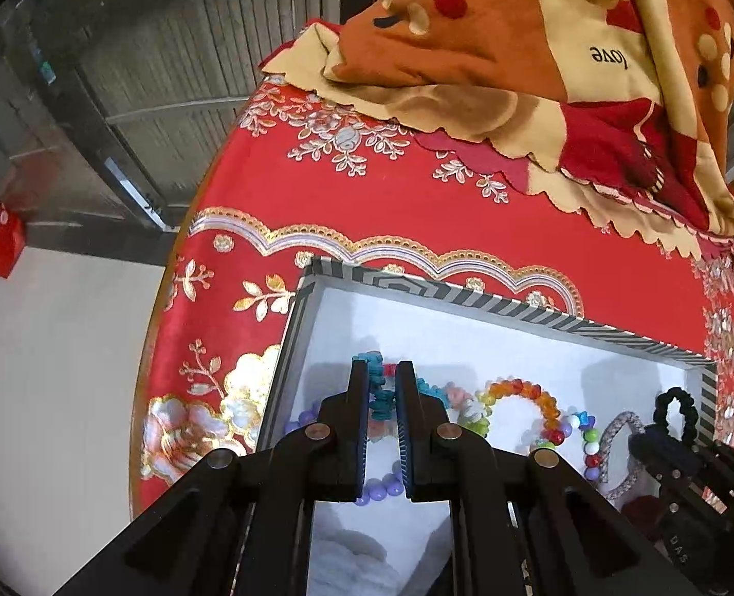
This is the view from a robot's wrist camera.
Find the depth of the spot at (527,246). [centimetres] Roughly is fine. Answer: around 20cm
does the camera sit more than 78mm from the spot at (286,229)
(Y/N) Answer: Y
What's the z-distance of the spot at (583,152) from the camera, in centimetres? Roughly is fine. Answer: around 20cm
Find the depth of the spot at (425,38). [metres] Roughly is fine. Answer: around 0.21m
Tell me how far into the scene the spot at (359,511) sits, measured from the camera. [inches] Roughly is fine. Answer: around 6in
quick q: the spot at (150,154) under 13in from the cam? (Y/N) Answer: N
